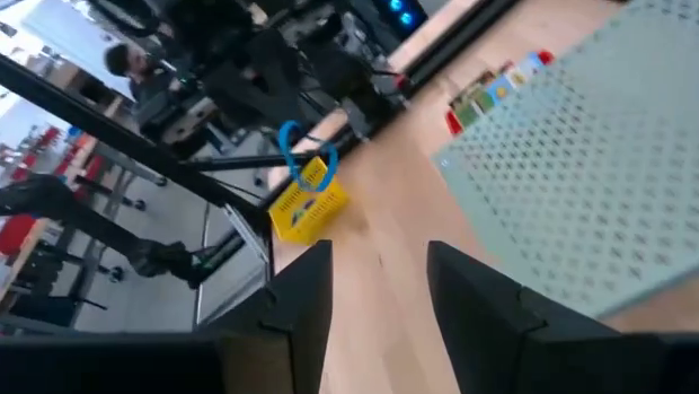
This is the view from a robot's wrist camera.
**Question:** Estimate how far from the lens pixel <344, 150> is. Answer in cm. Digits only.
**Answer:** 76.2

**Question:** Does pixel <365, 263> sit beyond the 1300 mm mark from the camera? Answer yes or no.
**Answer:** No.

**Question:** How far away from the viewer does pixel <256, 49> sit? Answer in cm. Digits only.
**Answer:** 26.9

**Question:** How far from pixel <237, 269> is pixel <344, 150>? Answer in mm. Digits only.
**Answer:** 2013

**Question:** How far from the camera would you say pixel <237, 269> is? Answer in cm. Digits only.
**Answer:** 252.8

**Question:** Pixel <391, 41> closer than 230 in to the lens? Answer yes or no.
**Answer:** Yes.

